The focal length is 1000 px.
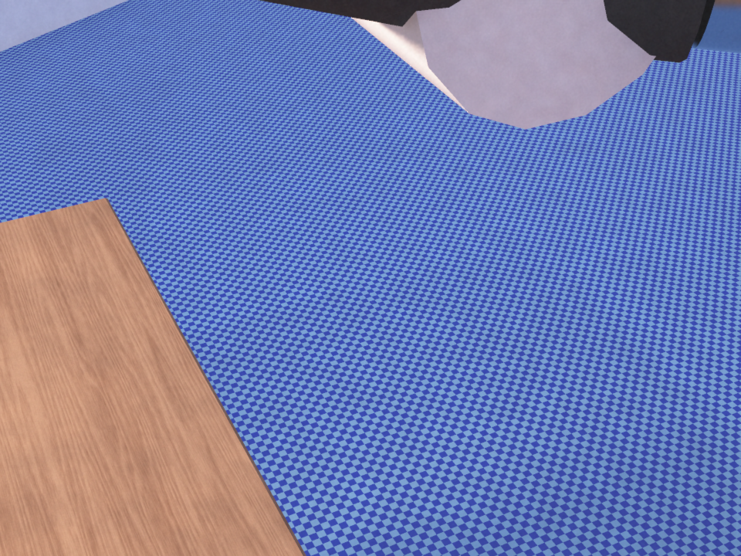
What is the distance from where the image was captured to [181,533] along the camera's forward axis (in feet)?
1.590

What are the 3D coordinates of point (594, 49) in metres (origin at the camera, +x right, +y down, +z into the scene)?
(0.067, -0.068, 0.298)

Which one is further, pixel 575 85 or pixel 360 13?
pixel 575 85

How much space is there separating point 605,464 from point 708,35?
1.596m

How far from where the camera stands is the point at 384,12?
26.1 centimetres

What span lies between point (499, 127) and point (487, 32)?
2.691m

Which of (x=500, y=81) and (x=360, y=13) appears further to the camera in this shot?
(x=500, y=81)

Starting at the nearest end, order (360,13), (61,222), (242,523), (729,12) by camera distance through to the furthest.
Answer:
(360,13) < (729,12) < (242,523) < (61,222)

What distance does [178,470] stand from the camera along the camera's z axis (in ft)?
1.704

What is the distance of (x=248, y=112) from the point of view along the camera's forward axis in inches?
119.29

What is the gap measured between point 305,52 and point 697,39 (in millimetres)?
3199

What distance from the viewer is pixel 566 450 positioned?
1839mm

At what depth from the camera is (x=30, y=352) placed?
1.972 feet

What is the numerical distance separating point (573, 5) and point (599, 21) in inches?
0.45

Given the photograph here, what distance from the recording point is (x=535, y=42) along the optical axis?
28.8cm

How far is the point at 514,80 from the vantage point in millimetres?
292

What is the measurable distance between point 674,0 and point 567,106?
43mm

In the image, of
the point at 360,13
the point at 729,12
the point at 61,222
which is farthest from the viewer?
the point at 61,222

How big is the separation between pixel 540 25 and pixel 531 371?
1.778 meters

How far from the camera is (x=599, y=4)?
290 mm

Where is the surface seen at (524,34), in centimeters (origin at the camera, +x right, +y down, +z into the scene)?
(4.4, -6.9, 28.5)

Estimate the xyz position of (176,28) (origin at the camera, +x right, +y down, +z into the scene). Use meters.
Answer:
(-0.699, -0.897, 3.605)

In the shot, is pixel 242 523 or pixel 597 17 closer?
pixel 597 17
